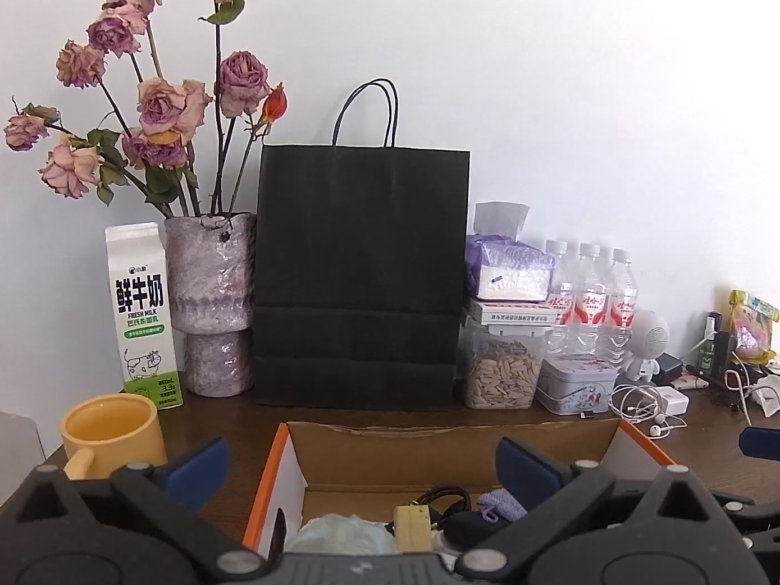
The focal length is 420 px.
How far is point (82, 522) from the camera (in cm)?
6.0
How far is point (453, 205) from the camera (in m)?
0.47
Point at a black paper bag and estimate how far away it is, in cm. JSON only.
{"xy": [363, 277], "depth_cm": 49.8}
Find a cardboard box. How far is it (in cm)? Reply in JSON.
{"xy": [450, 439], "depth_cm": 35.2}
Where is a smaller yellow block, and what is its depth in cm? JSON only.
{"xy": [411, 526], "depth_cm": 23.4}
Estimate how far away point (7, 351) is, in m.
0.64
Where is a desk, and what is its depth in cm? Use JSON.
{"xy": [231, 423], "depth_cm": 48.1}
